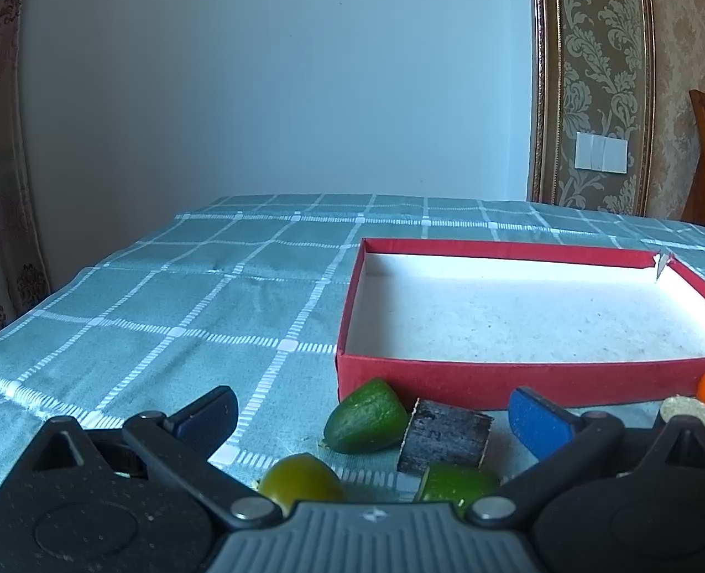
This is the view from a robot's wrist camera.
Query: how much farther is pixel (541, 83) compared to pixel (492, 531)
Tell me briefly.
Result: That's about 27.6 inches.
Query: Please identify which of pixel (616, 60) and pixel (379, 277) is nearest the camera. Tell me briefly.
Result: That's pixel (379, 277).
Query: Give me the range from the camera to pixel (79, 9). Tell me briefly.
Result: The depth is 25.5 inches.
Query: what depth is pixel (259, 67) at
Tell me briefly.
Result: 30.8 inches, roughly.
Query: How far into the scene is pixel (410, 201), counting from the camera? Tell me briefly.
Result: It's about 26.3 inches away.
